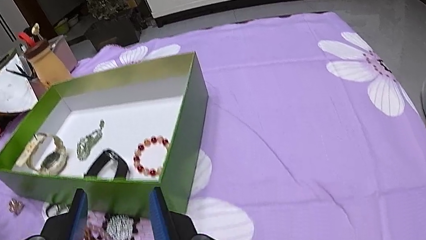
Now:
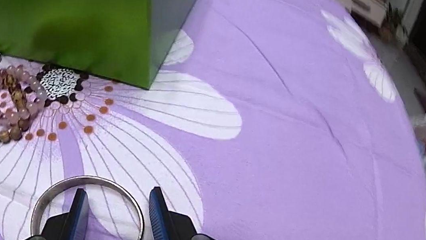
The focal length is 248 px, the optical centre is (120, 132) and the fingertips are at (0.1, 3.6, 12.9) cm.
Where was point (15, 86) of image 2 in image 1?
[90, 238]
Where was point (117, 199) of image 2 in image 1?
out of view
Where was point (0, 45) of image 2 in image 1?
[65, 199]
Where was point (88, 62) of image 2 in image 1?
[137, 207]
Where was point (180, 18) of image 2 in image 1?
[197, 138]
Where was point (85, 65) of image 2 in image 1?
[135, 210]
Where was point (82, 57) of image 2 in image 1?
[132, 203]
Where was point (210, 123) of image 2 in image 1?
[230, 236]
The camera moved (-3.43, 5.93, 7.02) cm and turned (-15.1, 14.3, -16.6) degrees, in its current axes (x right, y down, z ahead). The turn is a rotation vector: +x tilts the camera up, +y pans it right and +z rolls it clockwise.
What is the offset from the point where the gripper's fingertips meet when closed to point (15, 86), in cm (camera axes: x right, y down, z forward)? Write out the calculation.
Same point in image 1: (90, 238)
Lens distortion: too large to triangulate
Estimated depth: about 17.1 cm
Right of the camera: about -7.8 cm
Down from the camera: about -3.4 cm
From the fingertips = (right, down, depth) - fingertips = (-7.8, -3.4, 17.1) - (0.1, 3.6, 12.9) = (-7.9, -7.0, 4.2) cm
Would the fingertips close on that exact spot? no
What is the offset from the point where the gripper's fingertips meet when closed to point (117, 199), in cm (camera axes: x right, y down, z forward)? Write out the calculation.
Same point in image 1: out of view, so can't triangulate
Estimated depth: about 12.5 cm
Right of the camera = (x - centre x) * depth / focal length = (117 - 120) * 12.5 / 248 = -0.2 cm
Down from the camera = (y - centre y) * depth / focal length = (199 - 132) * 12.5 / 248 = 3.4 cm
From the fingertips = (right, down, depth) - fingertips = (-0.2, 3.4, 12.5) - (0.1, 3.6, 12.9) = (-0.3, -0.2, -0.4) cm
Would the fingertips close on that exact spot? yes
